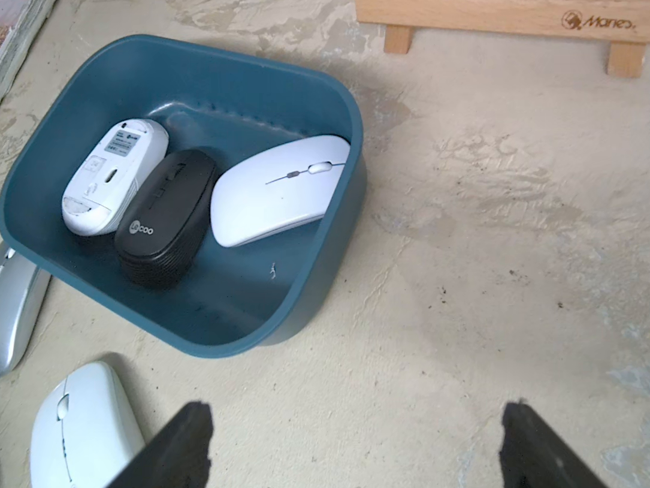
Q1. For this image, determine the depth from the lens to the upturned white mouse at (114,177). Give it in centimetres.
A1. 31.5 centimetres, roughly.

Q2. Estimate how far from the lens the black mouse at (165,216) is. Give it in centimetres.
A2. It's 29.2 centimetres away.

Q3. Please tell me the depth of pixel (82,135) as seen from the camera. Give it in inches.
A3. About 13.1 inches.

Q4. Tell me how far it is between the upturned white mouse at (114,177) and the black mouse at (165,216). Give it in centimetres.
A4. The distance is about 6.0 centimetres.

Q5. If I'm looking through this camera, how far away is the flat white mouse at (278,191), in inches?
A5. Estimated at 10.7 inches.

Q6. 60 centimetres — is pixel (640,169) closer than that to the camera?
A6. yes

